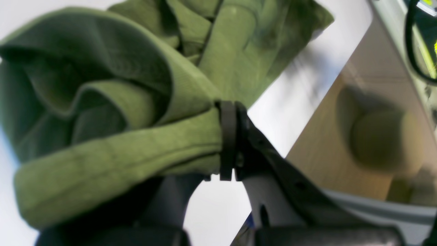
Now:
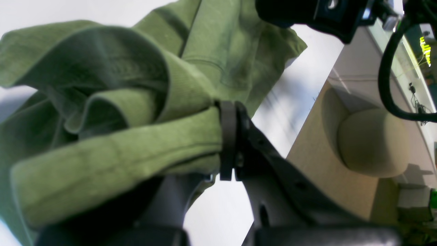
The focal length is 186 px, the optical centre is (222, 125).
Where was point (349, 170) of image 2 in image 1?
[361, 171]
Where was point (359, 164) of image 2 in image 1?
[372, 165]
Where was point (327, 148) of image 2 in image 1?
[339, 147]
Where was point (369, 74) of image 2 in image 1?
[387, 73]
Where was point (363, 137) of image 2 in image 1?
[377, 137]
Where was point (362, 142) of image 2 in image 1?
[376, 142]
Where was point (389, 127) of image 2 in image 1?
[406, 127]
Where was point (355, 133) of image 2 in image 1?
[370, 133]
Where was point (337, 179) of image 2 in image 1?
[348, 179]
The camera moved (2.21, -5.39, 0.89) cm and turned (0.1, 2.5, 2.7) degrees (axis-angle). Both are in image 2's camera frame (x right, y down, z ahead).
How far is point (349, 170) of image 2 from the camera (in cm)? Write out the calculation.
Match in image 1: (361, 171)
Lens distortion: small
Without the rotation = (361, 171) rotated by (-0.1, -2.5, -2.7) degrees = (351, 164)
Shift in y = 164 - 170 = -6 px, too small to triangulate
Estimated depth ≈ 161.0 cm
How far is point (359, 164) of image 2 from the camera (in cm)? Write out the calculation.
Match in image 1: (372, 165)
Lens distortion: small
Without the rotation = (372, 165) rotated by (-0.1, -2.5, -2.7) degrees = (361, 157)
Shift in y = 157 - 164 = -7 px, too small to triangulate
Estimated depth ≈ 153.8 cm
